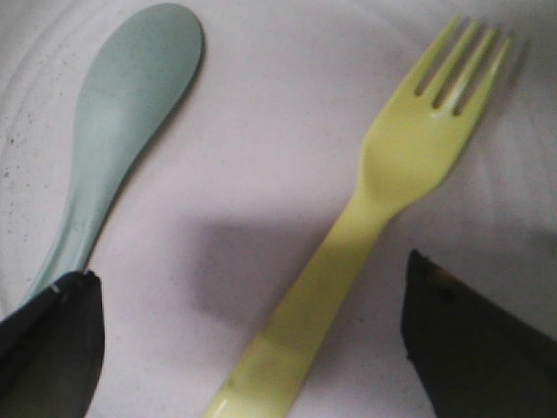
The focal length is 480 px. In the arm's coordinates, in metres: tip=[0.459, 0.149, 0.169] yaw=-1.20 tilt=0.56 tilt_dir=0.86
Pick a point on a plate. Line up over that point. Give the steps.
Plate: at (316, 30)
Going straight down, the gripper lands at: (285, 286)
Error right in the picture ≈ 0.012 m
Error up in the picture ≈ 0.084 m
Picture right, in the arm's axes = (cos(yaw), sin(yaw)) = (cos(-1.20), sin(-1.20)) = (0.362, -0.932)
Picture up, in the arm's axes = (-sin(yaw), cos(yaw)) = (0.932, 0.362)
Move = error right · picture right + error up · picture up = 0.012 · (0.362, -0.932) + 0.084 · (0.932, 0.362) = (0.083, 0.019) m
Target = tip + move = (0.459, 0.149) + (0.083, 0.019) = (0.542, 0.168) m
Length of the move = √(0.083² + 0.019²) = 0.085 m
Lined up before moving (within 0.02 m)? 0.085 ≥ 0.02, so no
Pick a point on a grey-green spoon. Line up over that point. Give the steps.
Grey-green spoon: at (141, 72)
Going straight down, the gripper lands at: (285, 286)
Error right in the picture ≈ -0.045 m
Error up in the picture ≈ 0.072 m
Picture right, in the arm's axes = (cos(yaw), sin(yaw)) = (cos(-1.20), sin(-1.20)) = (0.362, -0.932)
Picture up, in the arm's axes = (-sin(yaw), cos(yaw)) = (0.932, 0.362)
Move = error right · picture right + error up · picture up = -0.045 · (0.362, -0.932) + 0.072 · (0.932, 0.362) = (0.051, 0.068) m
Target = tip + move = (0.459, 0.149) + (0.051, 0.068) = (0.510, 0.217) m
Length of the move = √(0.051² + 0.068²) = 0.085 m
Lined up before moving (within 0.02 m)? 0.085 ≥ 0.02, so no
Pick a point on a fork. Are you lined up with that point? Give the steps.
Fork: at (414, 142)
Going straight down, the gripper lands at: (285, 286)
Error right in the picture ≈ 0.040 m
Error up in the picture ≈ 0.043 m
Picture right, in the arm's axes = (cos(yaw), sin(yaw)) = (cos(-1.20), sin(-1.20)) = (0.362, -0.932)
Picture up, in the arm's axes = (-sin(yaw), cos(yaw)) = (0.932, 0.362)
Move = error right · picture right + error up · picture up = 0.040 · (0.362, -0.932) + 0.043 · (0.932, 0.362) = (0.055, -0.022) m
Target = tip + move = (0.459, 0.149) + (0.055, -0.022) = (0.514, 0.127) m
Length of the move = √(0.055² + (-0.022)²) = 0.059 m
Lined up (within 0.02 m)? 0.059 ≥ 0.02, so no
